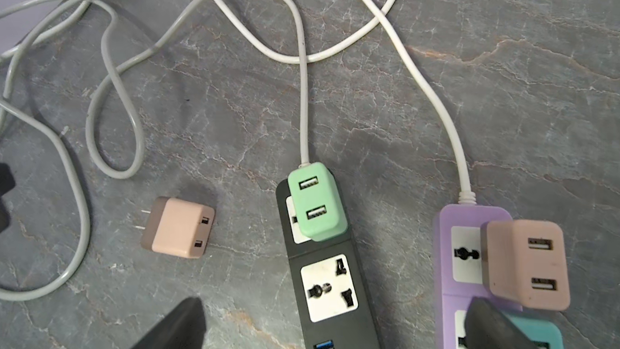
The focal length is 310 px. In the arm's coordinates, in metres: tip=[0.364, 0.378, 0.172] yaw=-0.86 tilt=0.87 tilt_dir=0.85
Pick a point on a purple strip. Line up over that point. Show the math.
Purple strip: pixel (459, 255)
Spot straight below the gripper: (360, 294)
Offset right in the picture ≈ 0.069 m
Offset up in the picture ≈ 0.021 m
Picture right, in the arm's axes = (cos(yaw), sin(yaw)) = (cos(-0.86), sin(-0.86)) = (0.652, -0.758)
Picture up, in the arm's axes = (-sin(yaw), cos(yaw)) = (0.758, 0.652)
Move = offset right · picture right + offset up · picture up = 0.069 · (0.652, -0.758) + 0.021 · (0.758, 0.652) = (0.061, -0.039) m
New position = tip + move = (0.364, 0.378) + (0.061, -0.039) = (0.425, 0.339) m
Distance to move = √(0.061² + (-0.039)²) = 0.072 m
Already lined up (within 0.02 m)? 0.072 ≥ 0.02, so no
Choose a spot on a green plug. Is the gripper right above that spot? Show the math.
Green plug: pixel (317, 202)
Spot straight below the gripper: (360, 294)
Offset right in the picture ≈ -0.020 m
Offset up in the picture ≈ 0.050 m
Picture right, in the arm's axes = (cos(yaw), sin(yaw)) = (cos(-0.86), sin(-0.86)) = (0.652, -0.758)
Picture up, in the arm's axes = (-sin(yaw), cos(yaw)) = (0.758, 0.652)
Move = offset right · picture right + offset up · picture up = -0.020 · (0.652, -0.758) + 0.050 · (0.758, 0.652) = (0.025, 0.048) m
New position = tip + move = (0.364, 0.378) + (0.025, 0.048) = (0.389, 0.426) m
Distance to move = √(0.025² + 0.048²) = 0.054 m
Lined up (within 0.02 m)? 0.054 ≥ 0.02, so no
